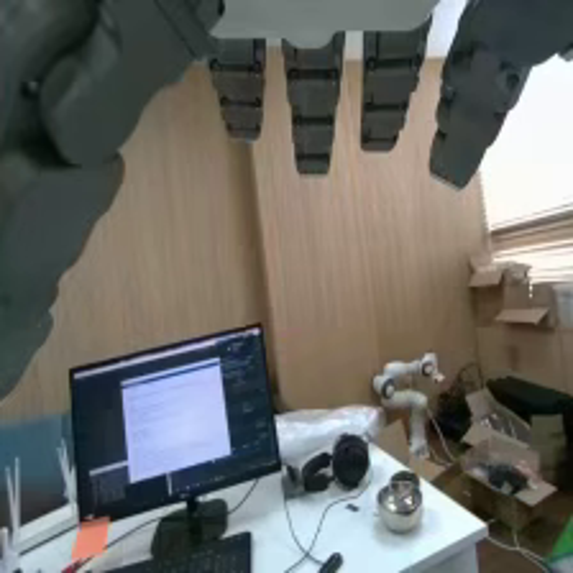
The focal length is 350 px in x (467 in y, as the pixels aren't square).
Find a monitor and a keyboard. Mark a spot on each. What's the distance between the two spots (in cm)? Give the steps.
Monitor: at (188, 420), depth ≈ 97.5 cm
Keyboard: at (231, 553), depth ≈ 83.1 cm
Gap in the image plane ≈ 24.6 cm
Depth gap = 97.5 - 83.1 = 14.4 cm
Total distance = sqrt(gap in the image plane^2 + depth gap^2) = sqrt(24.6^2 + 14.4^2) = 28.5 cm
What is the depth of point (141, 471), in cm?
93.9
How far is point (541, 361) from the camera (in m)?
2.720
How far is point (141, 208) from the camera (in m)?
2.517
